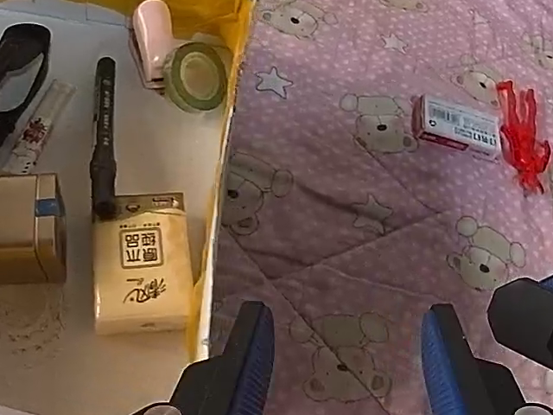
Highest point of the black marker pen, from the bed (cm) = 3.6
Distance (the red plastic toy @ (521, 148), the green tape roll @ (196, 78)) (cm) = 26.2
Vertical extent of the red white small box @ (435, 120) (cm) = 1.5
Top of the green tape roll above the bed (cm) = 3.3
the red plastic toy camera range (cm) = 42.4
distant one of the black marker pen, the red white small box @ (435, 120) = red white small box
